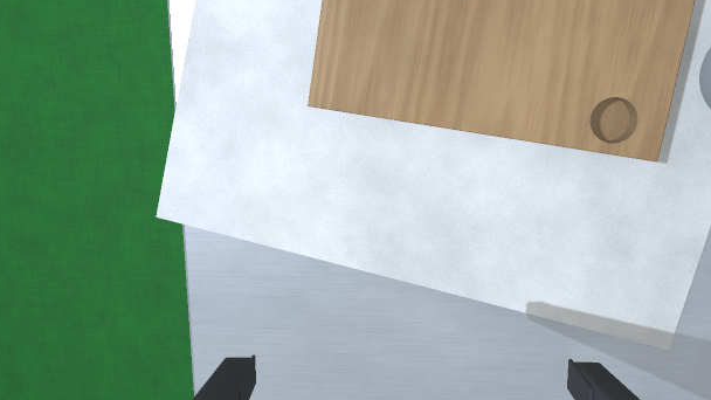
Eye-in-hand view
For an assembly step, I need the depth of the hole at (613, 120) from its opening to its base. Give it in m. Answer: 0.01 m
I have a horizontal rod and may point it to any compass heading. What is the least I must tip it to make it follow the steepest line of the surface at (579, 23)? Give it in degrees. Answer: 0°
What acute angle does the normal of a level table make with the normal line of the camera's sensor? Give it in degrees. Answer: 13°
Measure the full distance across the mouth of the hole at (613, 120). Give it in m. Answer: 0.02 m
